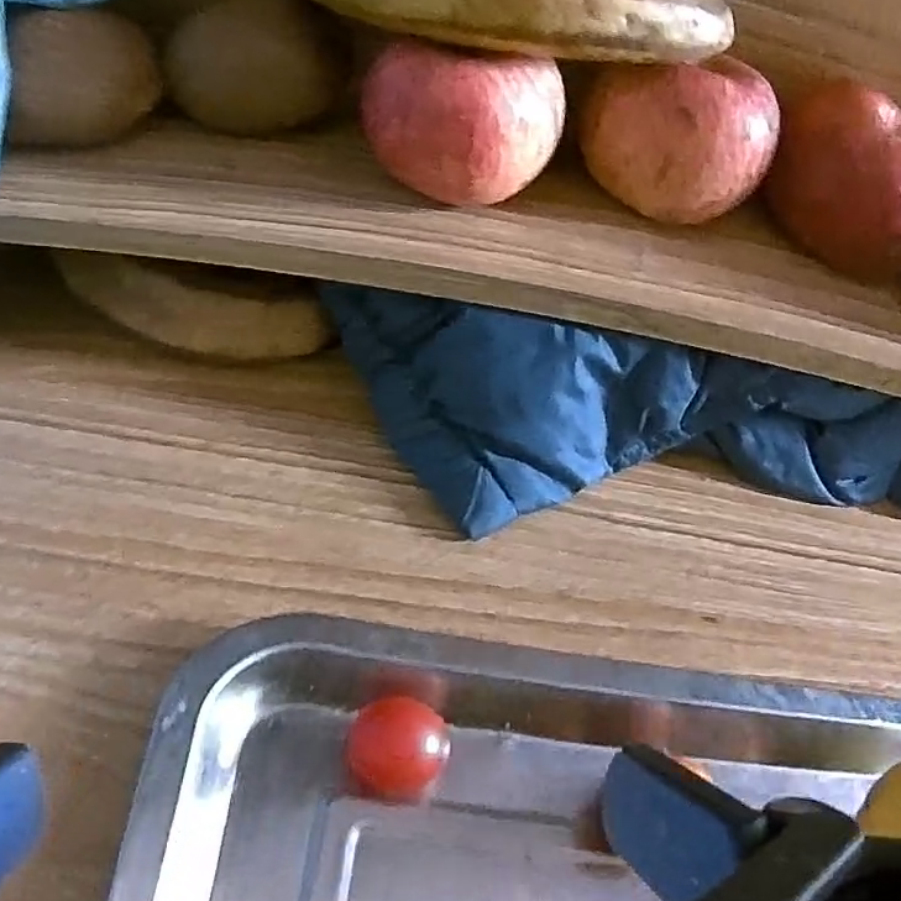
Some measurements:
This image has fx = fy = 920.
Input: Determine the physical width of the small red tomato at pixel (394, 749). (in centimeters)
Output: About 2.6 centimeters
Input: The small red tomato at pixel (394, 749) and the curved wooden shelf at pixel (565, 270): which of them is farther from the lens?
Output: The curved wooden shelf
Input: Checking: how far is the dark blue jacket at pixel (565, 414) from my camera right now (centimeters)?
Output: About 27.8 centimeters
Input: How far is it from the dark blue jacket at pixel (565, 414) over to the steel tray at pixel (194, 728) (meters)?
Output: About 0.148 meters
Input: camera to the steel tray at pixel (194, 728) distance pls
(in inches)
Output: About 8.8 inches
